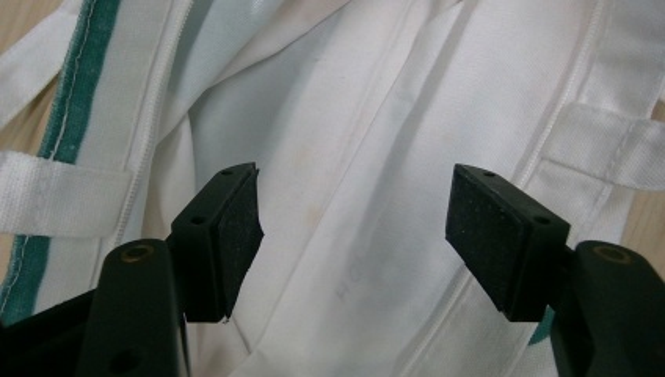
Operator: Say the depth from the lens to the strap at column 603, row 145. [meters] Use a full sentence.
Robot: The camera sees the strap at column 603, row 145 at a depth of 0.123 meters.
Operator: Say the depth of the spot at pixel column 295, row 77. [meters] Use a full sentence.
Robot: The camera sees the spot at pixel column 295, row 77 at a depth of 0.188 meters.
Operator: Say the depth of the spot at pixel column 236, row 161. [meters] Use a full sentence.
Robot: The camera sees the spot at pixel column 236, row 161 at a depth of 0.188 meters.
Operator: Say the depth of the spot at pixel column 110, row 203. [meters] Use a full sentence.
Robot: The camera sees the spot at pixel column 110, row 203 at a depth of 0.121 meters.
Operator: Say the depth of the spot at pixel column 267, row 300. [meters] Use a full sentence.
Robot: The camera sees the spot at pixel column 267, row 300 at a depth of 0.181 meters.
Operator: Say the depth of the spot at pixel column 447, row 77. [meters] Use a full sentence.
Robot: The camera sees the spot at pixel column 447, row 77 at a depth of 0.149 meters.
